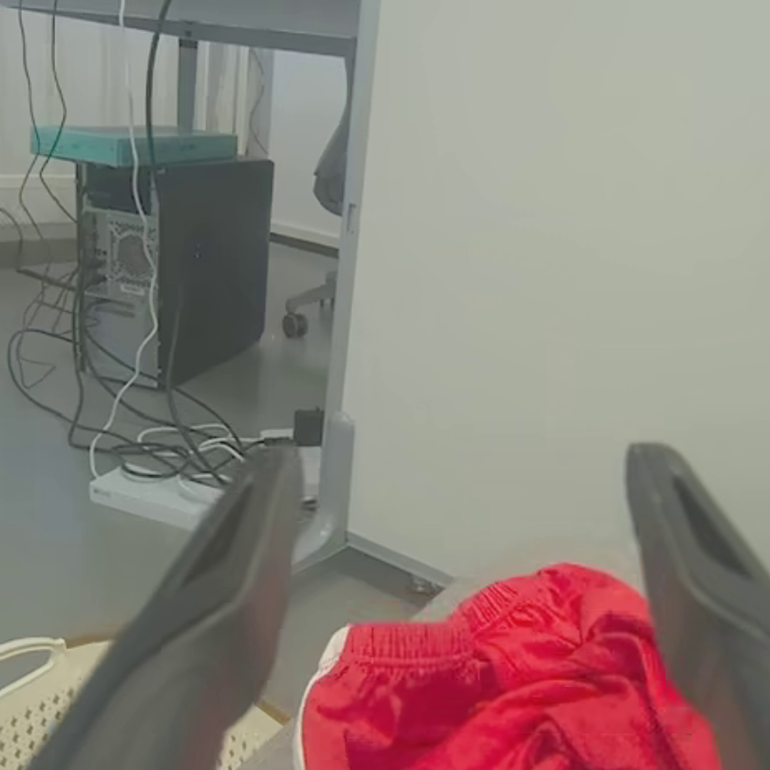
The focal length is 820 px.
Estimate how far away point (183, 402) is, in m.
1.67
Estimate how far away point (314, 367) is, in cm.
199.4
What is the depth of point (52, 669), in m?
0.68
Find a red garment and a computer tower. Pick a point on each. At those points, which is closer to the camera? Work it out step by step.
Red garment: at (505, 745), depth ~ 31.3 cm
Computer tower: at (194, 219), depth ~ 165.5 cm
Compare the depths: 31.3 < 165.5
Answer: red garment
